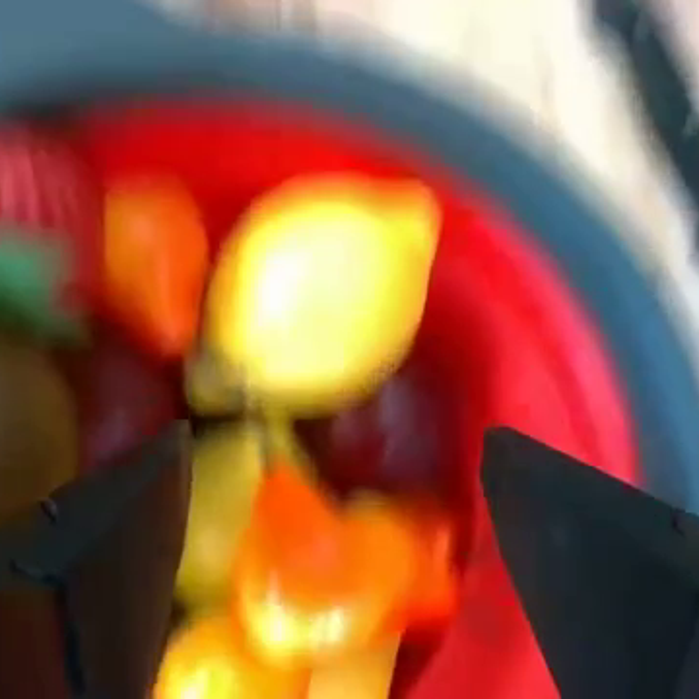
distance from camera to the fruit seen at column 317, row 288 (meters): 0.12
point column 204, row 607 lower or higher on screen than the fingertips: lower
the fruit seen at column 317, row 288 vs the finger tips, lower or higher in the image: higher
